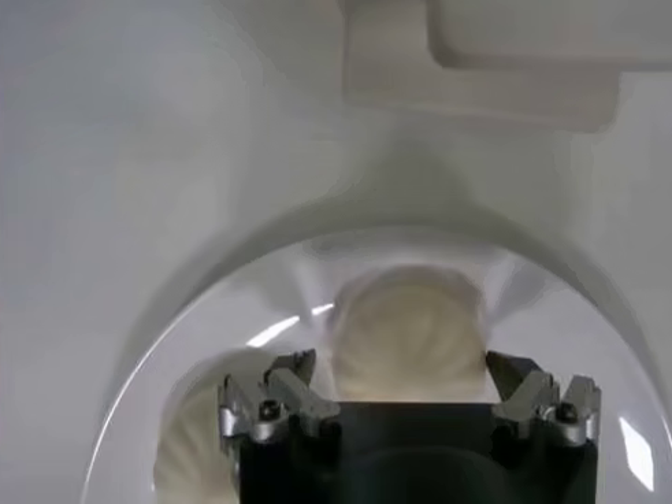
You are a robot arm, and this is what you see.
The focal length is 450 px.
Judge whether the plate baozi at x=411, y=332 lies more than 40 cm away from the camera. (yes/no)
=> no
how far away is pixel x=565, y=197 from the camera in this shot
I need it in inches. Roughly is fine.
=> about 10 in
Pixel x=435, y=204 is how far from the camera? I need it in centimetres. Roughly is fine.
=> about 25 cm
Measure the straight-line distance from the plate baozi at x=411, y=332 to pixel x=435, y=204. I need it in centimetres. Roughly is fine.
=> about 7 cm
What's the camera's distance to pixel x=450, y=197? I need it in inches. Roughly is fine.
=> about 10 in
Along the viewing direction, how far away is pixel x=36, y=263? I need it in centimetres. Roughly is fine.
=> about 26 cm
